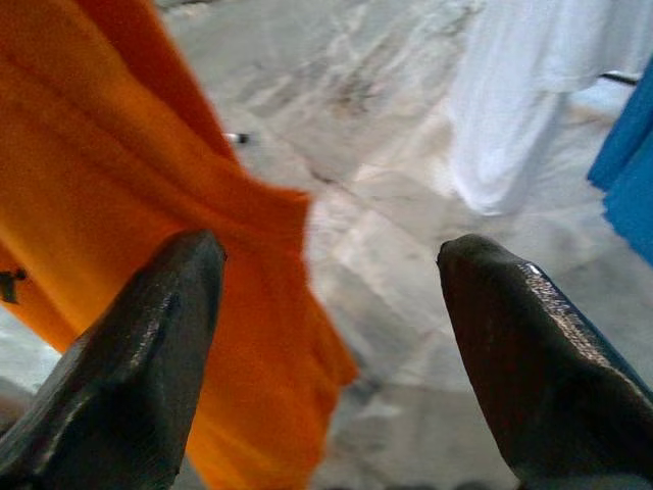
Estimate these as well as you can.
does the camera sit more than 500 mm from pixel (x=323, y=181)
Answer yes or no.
yes

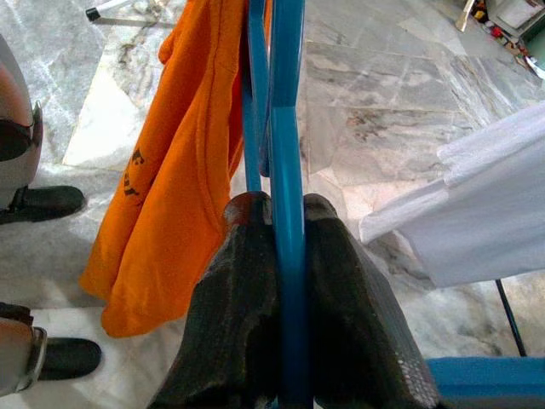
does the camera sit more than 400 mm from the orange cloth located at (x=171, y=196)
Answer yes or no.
no

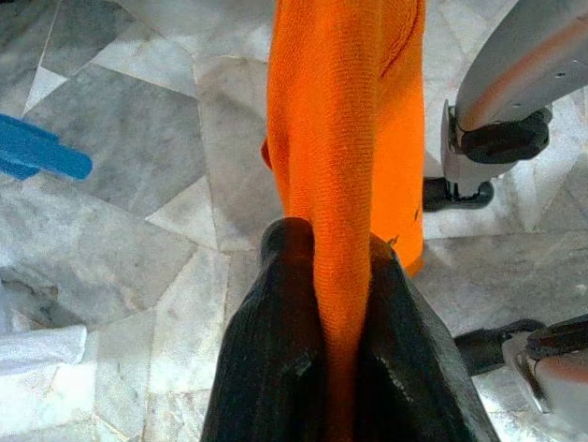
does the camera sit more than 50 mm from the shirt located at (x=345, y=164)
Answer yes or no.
yes

